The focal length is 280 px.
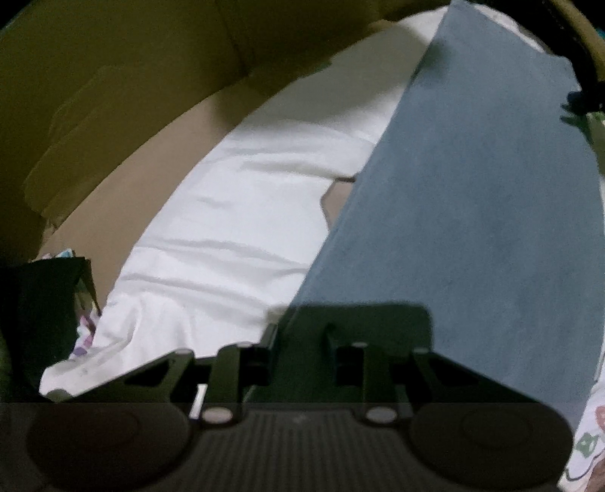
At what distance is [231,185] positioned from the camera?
0.20 m

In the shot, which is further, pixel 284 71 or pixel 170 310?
pixel 284 71

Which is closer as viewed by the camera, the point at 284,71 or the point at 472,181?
the point at 472,181

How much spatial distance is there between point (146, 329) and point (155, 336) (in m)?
0.01

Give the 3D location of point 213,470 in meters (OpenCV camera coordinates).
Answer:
(-0.015, 0.038, 0.039)

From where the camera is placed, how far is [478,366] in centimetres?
13.8

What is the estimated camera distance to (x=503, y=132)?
0.574ft

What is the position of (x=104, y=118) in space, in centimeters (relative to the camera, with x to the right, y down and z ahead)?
(-20.2, -15.2, 21.2)

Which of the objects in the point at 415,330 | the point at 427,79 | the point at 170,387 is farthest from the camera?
the point at 427,79

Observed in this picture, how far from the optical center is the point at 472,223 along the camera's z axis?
163 mm

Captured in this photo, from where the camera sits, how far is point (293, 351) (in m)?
0.16

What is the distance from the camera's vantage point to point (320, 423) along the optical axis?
0.06 meters

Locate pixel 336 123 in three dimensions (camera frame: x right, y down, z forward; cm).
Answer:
(3.2, -10.8, 19.5)

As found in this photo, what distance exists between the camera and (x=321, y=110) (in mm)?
200

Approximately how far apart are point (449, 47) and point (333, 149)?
21.4 centimetres

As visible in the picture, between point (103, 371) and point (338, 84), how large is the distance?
308 mm

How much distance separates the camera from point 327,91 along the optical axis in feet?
0.67

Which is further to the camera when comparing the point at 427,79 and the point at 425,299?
the point at 427,79

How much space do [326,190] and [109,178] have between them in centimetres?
26.6

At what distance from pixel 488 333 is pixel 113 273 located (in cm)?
32.1

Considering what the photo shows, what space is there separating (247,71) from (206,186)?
0.18 meters

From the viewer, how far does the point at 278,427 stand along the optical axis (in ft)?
0.18

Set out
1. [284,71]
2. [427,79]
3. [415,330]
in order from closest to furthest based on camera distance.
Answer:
[415,330] < [427,79] < [284,71]
